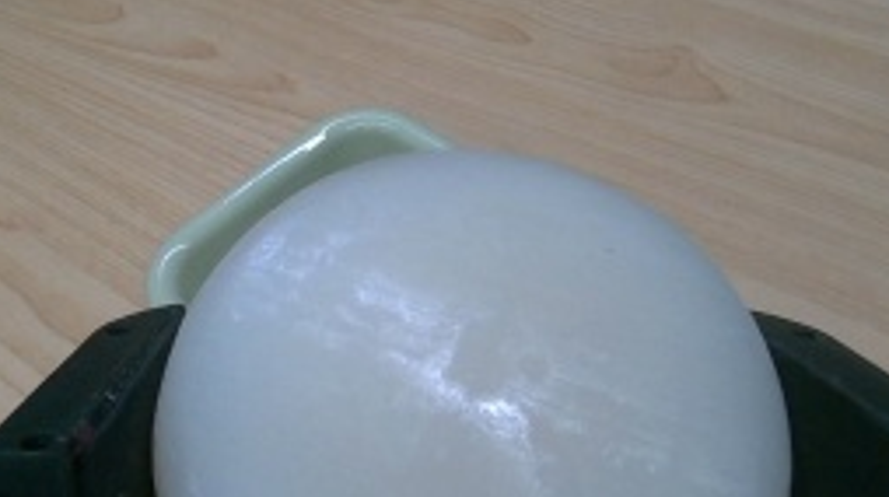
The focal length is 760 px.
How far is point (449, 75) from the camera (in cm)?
25.7
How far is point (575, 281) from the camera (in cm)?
7.6
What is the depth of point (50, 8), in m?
0.31
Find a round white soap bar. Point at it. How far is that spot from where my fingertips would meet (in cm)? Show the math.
Where the fingertips would meet: at (447, 373), depth ~ 11.2 cm
Round white soap bar: at (474, 446), depth ~ 6.9 cm
Ahead = object depth - fingertip depth = 6.9 - 11.2 = -4.3 cm
Right of the fingertips ~ -0.1 cm
Down from the fingertips ~ 0.4 cm
Total distance = sqrt(ahead**2 + right**2 + down**2) = sqrt((-4.3)**2 + (-0.1)**2 + 0.4**2) = 4.3 cm
